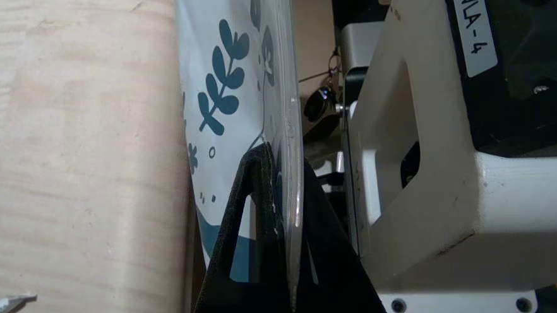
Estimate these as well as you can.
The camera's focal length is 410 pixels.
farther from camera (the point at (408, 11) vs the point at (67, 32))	the point at (67, 32)
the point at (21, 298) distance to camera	23.1 cm
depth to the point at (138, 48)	30.7 cm
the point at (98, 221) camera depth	25.8 cm
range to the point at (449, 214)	16.3 cm
